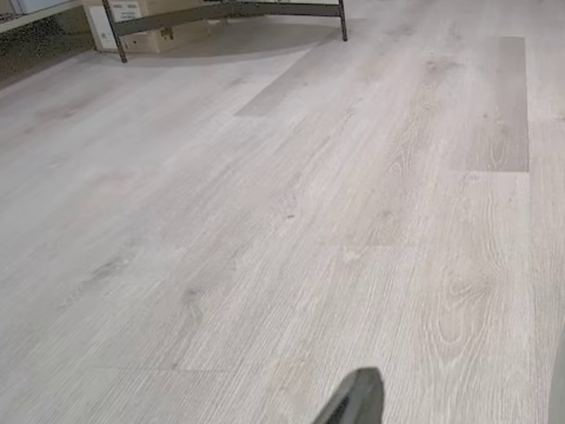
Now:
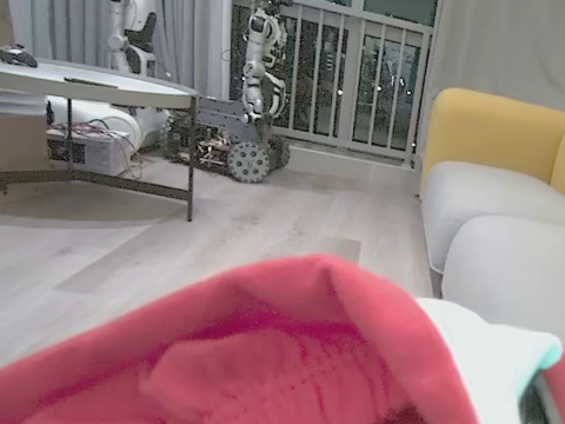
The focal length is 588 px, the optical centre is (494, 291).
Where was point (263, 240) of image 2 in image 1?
[421, 48]
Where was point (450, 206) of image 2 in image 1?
out of view
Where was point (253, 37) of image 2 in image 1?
out of view
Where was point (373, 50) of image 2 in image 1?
out of view
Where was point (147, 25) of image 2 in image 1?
out of view
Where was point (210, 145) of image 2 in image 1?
out of view
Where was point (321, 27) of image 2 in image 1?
out of view
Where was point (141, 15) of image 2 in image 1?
out of view
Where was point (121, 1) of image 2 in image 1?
out of view
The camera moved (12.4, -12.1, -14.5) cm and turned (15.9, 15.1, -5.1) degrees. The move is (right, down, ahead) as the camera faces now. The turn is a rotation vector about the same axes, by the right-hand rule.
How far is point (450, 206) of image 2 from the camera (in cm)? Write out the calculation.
Same point in image 1: out of view, so can't triangulate
Estimated depth ≈ 191.2 cm
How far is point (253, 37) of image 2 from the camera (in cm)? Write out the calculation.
Same point in image 1: out of view, so can't triangulate
Estimated depth ≈ 301.8 cm
